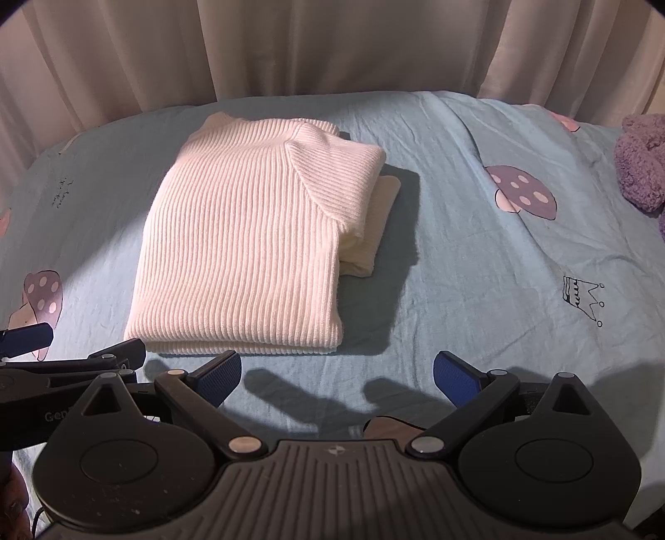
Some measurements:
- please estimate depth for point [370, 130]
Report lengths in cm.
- Roughly 31 cm
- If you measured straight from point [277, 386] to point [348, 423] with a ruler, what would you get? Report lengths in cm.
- Roughly 5 cm
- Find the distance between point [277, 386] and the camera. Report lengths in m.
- Roughly 0.19 m
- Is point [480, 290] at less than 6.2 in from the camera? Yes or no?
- No
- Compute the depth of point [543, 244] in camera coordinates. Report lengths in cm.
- Roughly 24 cm
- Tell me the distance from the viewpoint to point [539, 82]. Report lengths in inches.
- Roughly 15 in
